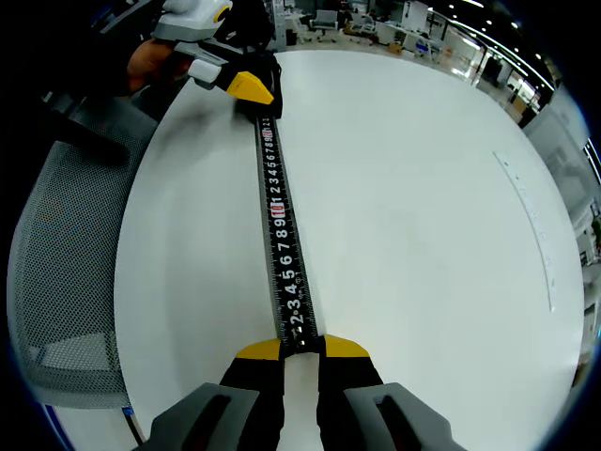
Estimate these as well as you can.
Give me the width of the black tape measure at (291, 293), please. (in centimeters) 2.0 centimeters
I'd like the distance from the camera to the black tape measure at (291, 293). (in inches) 4.5 inches
